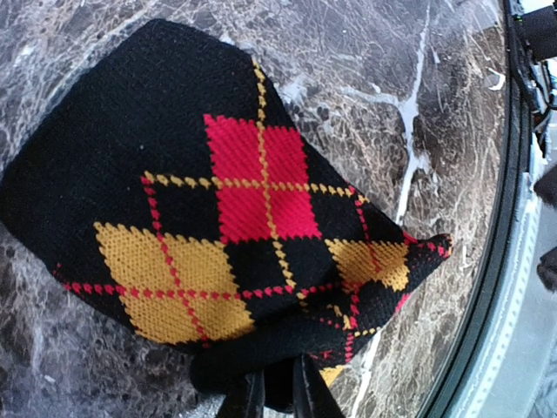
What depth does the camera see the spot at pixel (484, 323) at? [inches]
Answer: 7.0 inches
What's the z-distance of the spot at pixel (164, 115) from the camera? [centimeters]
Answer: 7.4 centimeters
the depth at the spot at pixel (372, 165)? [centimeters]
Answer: 12.2 centimeters
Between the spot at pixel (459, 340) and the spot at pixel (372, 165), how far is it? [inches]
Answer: 5.6 inches
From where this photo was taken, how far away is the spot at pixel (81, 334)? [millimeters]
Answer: 74 millimeters
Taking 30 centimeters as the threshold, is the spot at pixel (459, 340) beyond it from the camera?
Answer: no
